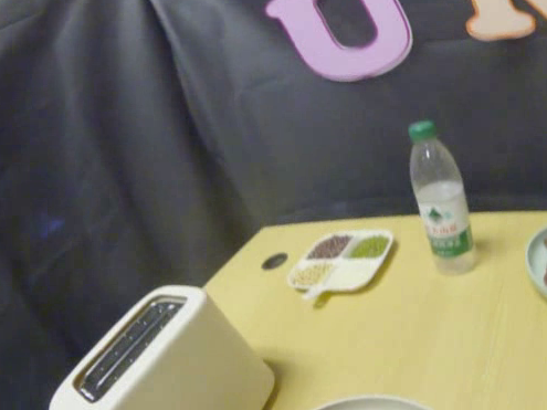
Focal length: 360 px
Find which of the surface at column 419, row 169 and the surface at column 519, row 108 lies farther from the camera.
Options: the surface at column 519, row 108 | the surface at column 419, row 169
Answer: the surface at column 519, row 108
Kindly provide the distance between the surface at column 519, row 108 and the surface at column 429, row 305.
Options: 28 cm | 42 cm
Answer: 42 cm
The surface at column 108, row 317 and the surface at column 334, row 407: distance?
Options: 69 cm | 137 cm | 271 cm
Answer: 69 cm
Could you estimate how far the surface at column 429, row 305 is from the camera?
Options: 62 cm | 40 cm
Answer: 40 cm
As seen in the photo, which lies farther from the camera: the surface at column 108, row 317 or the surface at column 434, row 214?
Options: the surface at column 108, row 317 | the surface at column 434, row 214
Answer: the surface at column 108, row 317
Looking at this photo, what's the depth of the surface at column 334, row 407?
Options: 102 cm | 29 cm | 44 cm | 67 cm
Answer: 29 cm
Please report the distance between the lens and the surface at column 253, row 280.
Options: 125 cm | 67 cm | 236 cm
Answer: 67 cm
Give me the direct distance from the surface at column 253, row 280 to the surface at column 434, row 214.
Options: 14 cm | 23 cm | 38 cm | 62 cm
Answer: 38 cm
